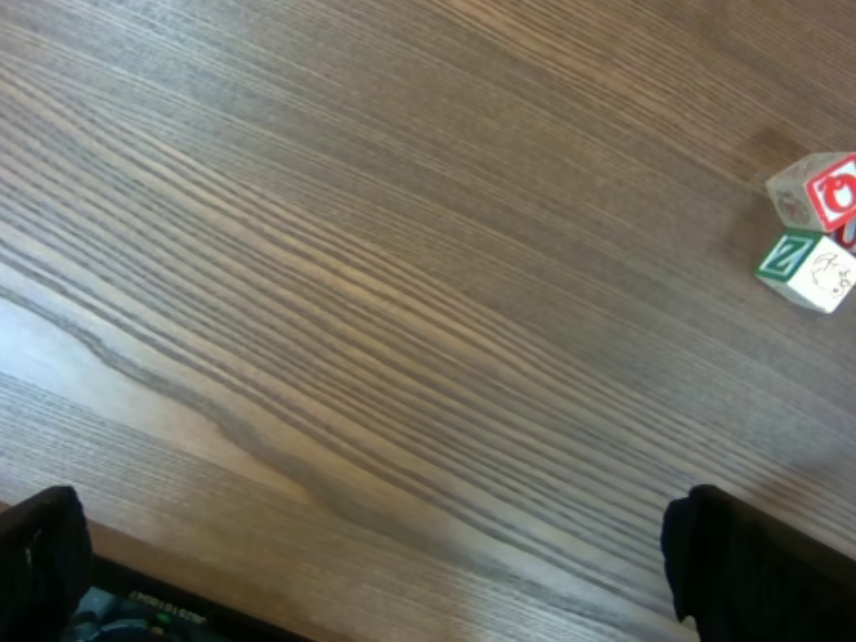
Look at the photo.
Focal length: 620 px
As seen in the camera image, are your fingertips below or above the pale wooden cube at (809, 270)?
below
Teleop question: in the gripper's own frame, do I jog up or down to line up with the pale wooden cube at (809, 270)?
down
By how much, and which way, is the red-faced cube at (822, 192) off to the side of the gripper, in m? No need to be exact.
0.21 meters to the right
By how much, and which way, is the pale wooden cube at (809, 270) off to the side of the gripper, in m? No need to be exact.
0.21 meters to the right
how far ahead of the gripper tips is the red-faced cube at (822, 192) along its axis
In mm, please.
about 224 millimeters
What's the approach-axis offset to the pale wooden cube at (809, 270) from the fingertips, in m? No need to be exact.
about 0.21 meters
